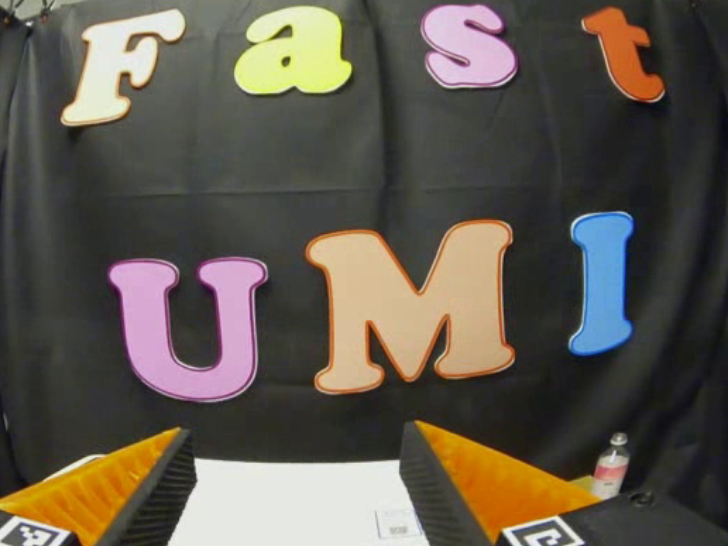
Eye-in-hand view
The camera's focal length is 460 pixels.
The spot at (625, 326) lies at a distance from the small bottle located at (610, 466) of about 29.7 cm.
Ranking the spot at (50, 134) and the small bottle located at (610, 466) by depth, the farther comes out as the spot at (50, 134).
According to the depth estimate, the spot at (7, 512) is 6.7 cm from the camera.
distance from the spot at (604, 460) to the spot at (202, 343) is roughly 73.3 cm
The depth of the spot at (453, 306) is 71.9 cm.
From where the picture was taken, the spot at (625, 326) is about 75.9 cm away.
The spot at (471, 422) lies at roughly 73.1 cm from the camera.
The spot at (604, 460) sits 64.0 cm from the camera.
